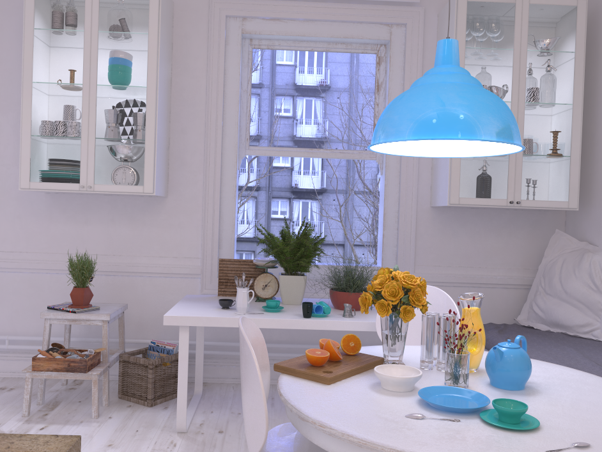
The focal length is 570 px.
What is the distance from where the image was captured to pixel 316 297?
3.89 metres

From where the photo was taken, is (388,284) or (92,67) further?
(92,67)

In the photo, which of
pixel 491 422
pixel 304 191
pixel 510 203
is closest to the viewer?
pixel 491 422

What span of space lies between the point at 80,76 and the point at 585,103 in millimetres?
3218

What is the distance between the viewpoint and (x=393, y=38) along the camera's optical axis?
3.91 meters

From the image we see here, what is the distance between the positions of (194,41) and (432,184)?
188 cm

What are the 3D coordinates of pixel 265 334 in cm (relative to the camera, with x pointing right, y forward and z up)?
(-24, 387, -74)

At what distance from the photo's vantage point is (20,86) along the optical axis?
3769mm

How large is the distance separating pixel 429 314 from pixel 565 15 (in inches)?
98.2

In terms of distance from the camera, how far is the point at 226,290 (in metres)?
3.54

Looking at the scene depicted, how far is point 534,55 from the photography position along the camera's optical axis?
11.5 feet

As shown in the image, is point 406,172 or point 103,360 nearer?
point 103,360

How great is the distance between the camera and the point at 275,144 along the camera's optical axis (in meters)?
4.00

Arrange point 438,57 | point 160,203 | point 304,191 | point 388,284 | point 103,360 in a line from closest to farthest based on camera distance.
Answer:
point 388,284 → point 438,57 → point 103,360 → point 160,203 → point 304,191

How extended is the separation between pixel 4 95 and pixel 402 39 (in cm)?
273

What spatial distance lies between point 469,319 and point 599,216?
2069 millimetres

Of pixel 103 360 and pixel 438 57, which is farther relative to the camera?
pixel 103 360

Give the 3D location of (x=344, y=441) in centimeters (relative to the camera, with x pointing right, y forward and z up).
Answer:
(10, 136, -52)

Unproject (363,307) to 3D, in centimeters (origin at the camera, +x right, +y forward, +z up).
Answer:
(22, 199, -29)

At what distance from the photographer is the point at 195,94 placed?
12.5 ft

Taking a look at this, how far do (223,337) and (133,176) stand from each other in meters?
1.25

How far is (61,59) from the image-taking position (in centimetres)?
339

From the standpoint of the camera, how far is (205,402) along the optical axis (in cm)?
340
